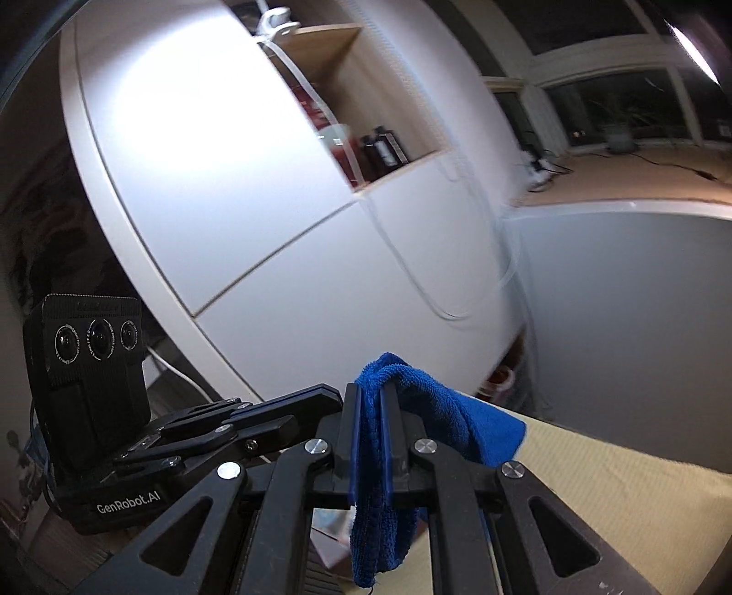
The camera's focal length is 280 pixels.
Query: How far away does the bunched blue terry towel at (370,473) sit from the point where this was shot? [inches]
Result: 3.9
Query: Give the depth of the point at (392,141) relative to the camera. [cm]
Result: 57.7
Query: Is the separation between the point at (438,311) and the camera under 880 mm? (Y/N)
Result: Y
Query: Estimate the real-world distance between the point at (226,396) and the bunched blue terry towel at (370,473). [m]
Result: 0.313
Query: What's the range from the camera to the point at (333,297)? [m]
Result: 0.415
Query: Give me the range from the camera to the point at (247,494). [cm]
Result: 6.4
